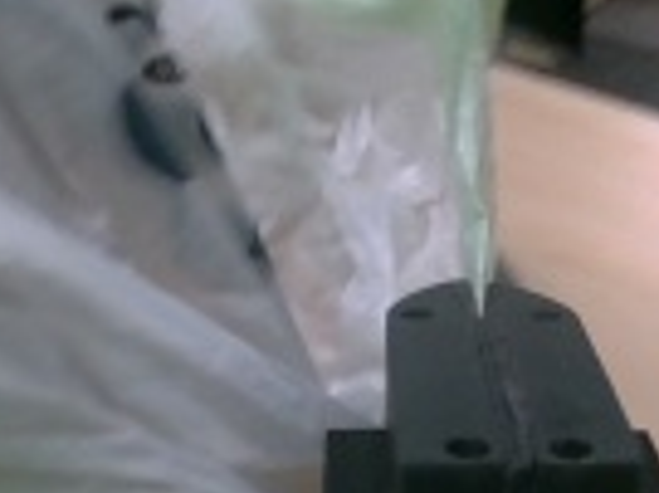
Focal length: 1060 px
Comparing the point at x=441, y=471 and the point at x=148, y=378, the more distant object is the point at x=148, y=378.
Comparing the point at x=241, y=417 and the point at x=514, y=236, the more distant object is the point at x=514, y=236.
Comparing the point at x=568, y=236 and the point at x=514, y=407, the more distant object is the point at x=568, y=236.
